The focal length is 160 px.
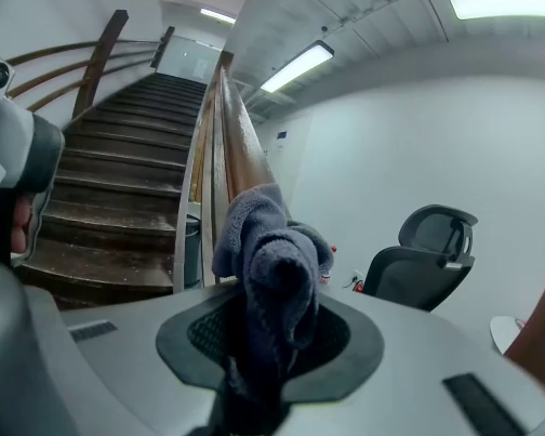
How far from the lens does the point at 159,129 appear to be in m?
1.228

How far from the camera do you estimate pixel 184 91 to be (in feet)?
6.789

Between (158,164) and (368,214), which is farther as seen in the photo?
(368,214)

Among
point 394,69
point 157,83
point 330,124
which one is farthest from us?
point 157,83

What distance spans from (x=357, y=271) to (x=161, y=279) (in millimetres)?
1450

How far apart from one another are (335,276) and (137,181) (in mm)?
1875

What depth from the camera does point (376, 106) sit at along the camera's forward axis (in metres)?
1.151

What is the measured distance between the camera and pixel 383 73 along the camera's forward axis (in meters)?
1.016

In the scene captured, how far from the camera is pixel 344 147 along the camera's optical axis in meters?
1.513

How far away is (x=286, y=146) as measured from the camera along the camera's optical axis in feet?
8.066

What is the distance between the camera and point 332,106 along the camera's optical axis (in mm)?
1621

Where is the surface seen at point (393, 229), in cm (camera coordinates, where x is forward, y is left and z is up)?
(110.0, -93.5, -10.9)

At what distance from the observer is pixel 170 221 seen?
850mm

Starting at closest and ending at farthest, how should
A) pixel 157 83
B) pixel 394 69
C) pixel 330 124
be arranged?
pixel 394 69
pixel 330 124
pixel 157 83

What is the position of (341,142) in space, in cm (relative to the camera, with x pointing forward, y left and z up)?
(154.1, -73.2, 79.7)

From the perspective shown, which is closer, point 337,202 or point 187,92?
point 337,202

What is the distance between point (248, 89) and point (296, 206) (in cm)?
202.4

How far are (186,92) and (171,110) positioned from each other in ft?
3.199

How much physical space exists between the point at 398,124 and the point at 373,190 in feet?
1.982

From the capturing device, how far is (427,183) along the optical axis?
86.3 centimetres

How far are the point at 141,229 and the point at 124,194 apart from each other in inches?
12.52

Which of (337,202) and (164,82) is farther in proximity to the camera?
(164,82)

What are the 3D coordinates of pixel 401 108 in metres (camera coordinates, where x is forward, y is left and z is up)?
(0.953, -1.074, 0.883)
